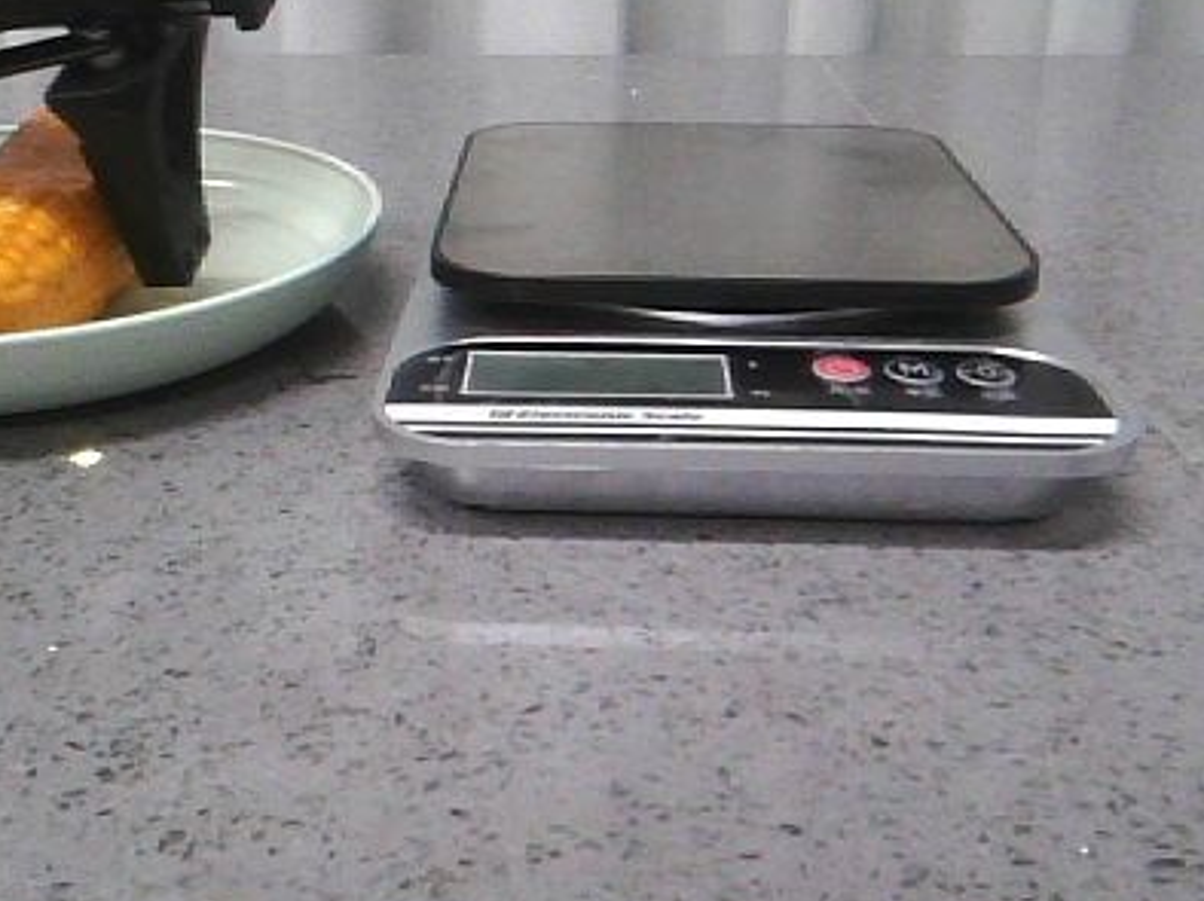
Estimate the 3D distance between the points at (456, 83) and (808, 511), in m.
0.604
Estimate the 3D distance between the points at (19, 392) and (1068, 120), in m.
0.618
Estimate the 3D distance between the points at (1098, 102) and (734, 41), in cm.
19.2
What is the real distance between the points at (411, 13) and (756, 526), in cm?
59.4
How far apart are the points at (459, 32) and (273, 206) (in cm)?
40.3
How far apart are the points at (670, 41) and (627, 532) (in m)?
0.597
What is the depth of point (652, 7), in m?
0.822
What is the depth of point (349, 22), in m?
0.763
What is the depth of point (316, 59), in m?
0.764
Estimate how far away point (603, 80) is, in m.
0.764
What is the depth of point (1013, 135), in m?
0.829
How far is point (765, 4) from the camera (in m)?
0.806
